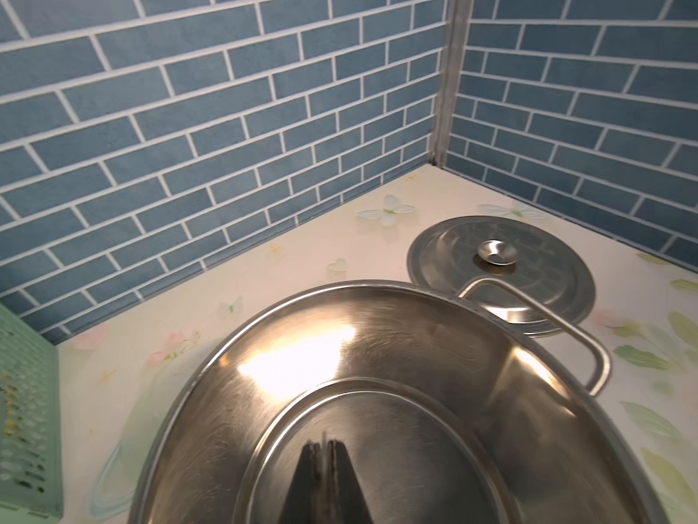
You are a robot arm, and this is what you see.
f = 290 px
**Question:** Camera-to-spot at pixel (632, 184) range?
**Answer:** 21.2 inches

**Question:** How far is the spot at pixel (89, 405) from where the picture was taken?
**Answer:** 13.9 inches

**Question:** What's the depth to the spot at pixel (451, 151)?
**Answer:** 30.2 inches

